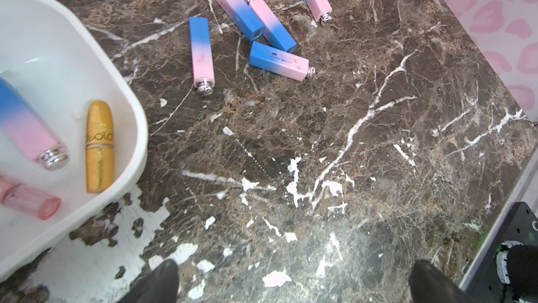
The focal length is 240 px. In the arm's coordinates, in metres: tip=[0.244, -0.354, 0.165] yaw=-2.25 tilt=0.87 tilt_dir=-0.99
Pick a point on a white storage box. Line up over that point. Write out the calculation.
White storage box: pixel (20, 38)
Where the gripper would land: (240, 244)
Offset right in the image ≈ -0.188 m
Offset up in the image ≈ 0.149 m
Image right, in the arm's axes = (cos(yaw), sin(yaw)) = (cos(-2.25), sin(-2.25)) = (-0.628, -0.778)
Image up, in the arm's axes = (-sin(yaw), cos(yaw)) = (0.778, -0.628)
Move = offset right × image right + offset up × image up = -0.188 × (-0.628, -0.778) + 0.149 × (0.778, -0.628) = (0.234, 0.053) m
Goal = tip + move = (0.244, -0.354) + (0.234, 0.053) = (0.478, -0.301) m
Distance to move = √(0.234² + 0.053²) = 0.240 m
Lined up before moving (within 0.02 m)? 0.240 ≥ 0.02, so no
